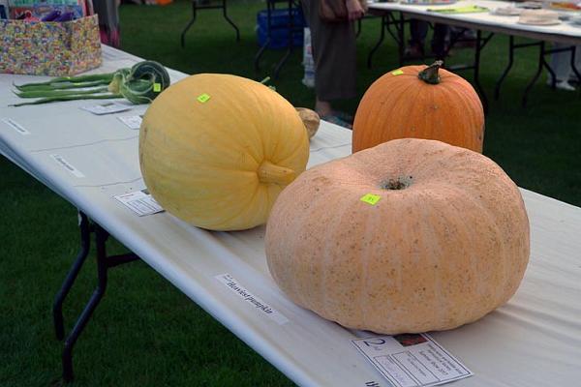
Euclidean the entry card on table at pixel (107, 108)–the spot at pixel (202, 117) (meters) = 1.02
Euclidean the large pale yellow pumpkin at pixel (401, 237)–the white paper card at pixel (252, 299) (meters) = 0.36
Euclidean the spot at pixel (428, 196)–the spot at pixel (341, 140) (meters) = 0.91
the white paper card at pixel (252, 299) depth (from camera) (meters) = 2.27
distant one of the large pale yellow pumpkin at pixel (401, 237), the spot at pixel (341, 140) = spot at pixel (341, 140)
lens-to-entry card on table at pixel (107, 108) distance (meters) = 3.36
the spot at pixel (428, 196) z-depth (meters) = 2.14
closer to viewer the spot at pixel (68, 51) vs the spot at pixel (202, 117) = spot at pixel (202, 117)
